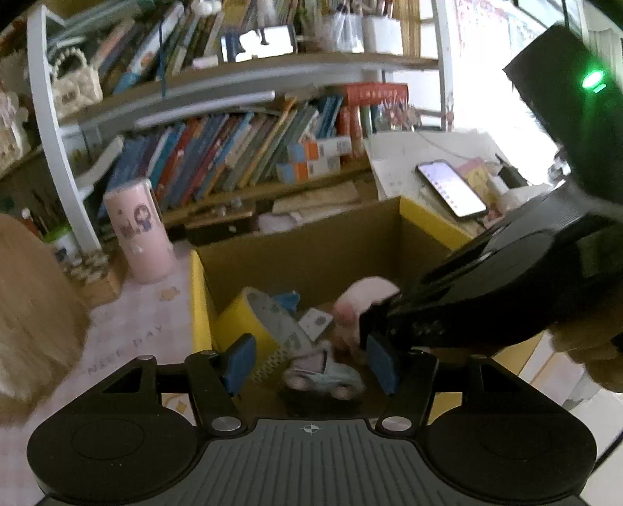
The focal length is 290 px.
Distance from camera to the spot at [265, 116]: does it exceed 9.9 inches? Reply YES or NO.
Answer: YES
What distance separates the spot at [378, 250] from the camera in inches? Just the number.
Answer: 13.5
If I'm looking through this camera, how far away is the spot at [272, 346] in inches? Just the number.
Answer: 8.6
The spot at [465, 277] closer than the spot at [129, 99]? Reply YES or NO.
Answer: YES
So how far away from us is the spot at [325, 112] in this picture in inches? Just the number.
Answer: 25.8
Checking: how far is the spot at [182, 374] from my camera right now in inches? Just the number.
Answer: 3.5
